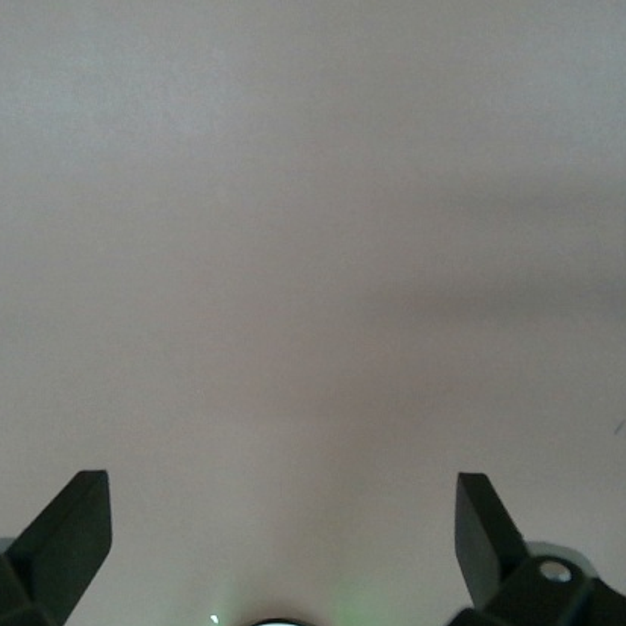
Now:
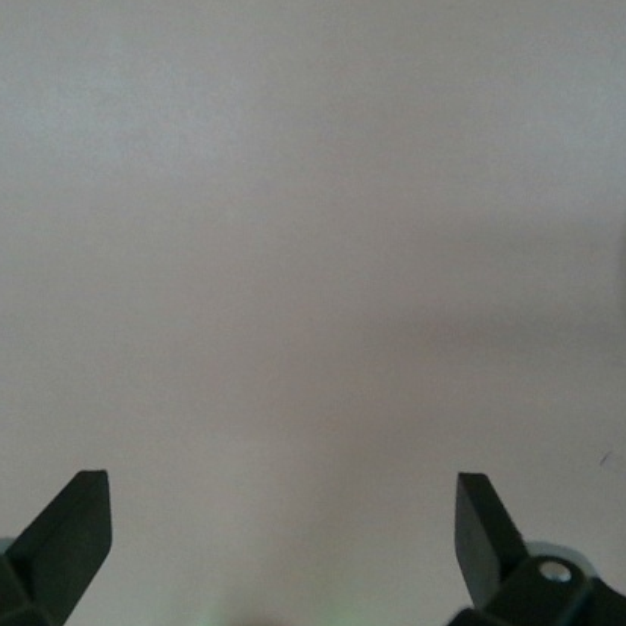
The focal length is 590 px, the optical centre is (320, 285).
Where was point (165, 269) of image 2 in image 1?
[156, 253]
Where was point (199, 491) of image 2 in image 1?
[205, 479]
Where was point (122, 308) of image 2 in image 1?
[114, 296]
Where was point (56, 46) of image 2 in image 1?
[27, 23]
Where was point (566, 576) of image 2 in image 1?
on the gripper
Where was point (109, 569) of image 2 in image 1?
[119, 560]
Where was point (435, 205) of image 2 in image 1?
[434, 173]
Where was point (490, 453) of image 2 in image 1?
[501, 427]
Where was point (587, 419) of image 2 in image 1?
[600, 387]
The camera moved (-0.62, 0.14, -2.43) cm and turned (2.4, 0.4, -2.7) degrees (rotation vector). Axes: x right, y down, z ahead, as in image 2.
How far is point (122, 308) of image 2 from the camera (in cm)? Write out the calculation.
Match in image 1: (114, 296)
Lens distortion: small
With the camera's turn undone = (114, 296) rotated by (-2.4, -0.4, 2.7) degrees = (108, 311)
Parallax in x = 108 - 122 = -14 px
Pixels from centre = 108 - 320 = -212 px
Depth = (focal length * move right - pixels from centre * move ahead) / parallax = (590 * (-0.62) - (-212) * (-2.43)) / (-14) = (-365.8 - 515.16) / (-14) = -880.96 / (-14) = 62.9 cm
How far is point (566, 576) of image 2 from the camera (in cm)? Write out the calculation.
Match in image 1: it moves with the camera, so can't triangulate
Depth ~ 10.2 cm
